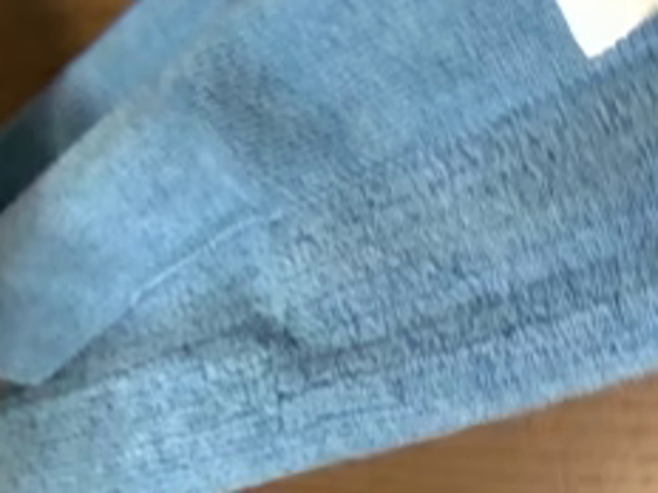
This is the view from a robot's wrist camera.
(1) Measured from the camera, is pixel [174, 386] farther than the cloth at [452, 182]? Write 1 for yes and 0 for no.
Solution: 1
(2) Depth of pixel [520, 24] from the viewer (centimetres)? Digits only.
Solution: 17.0
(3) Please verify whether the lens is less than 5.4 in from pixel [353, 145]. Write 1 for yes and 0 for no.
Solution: 0
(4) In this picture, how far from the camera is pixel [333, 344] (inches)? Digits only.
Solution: 8.4
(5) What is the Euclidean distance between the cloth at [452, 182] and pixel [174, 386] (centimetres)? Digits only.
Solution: 10.5
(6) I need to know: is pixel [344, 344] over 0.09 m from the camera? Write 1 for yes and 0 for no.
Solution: 1
